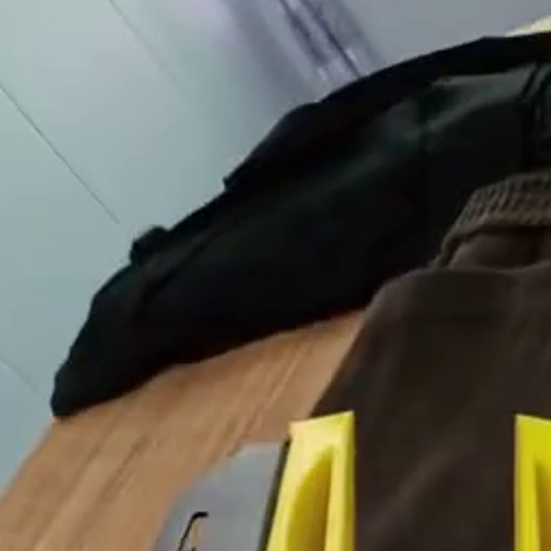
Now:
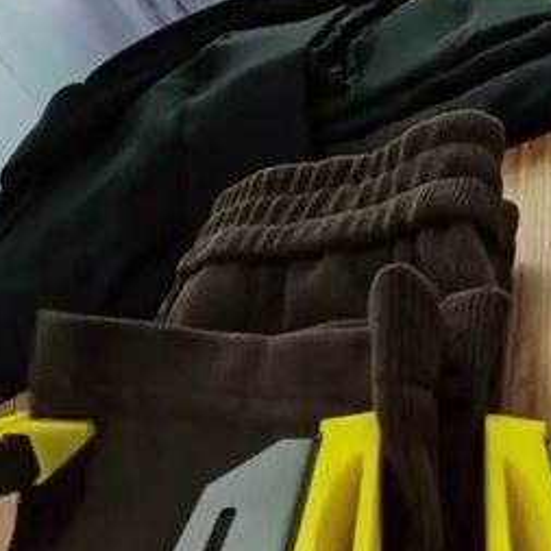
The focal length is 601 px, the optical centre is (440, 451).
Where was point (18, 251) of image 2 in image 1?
[263, 228]
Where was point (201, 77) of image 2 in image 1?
[431, 108]
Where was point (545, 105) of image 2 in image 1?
out of view
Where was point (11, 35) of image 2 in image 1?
[178, 55]
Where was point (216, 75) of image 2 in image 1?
[445, 108]
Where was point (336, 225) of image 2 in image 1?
out of view
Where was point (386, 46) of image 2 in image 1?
out of view
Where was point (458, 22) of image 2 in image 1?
out of view
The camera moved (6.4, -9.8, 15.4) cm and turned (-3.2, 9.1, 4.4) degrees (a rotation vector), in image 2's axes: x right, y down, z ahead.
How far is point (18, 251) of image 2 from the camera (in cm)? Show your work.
Match in image 1: (263, 228)
Lens distortion: too large to triangulate
Estimated depth ≈ 48.9 cm
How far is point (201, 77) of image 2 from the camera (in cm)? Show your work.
Match in image 1: (431, 108)
Lens distortion: too large to triangulate
Estimated depth ≈ 43.2 cm
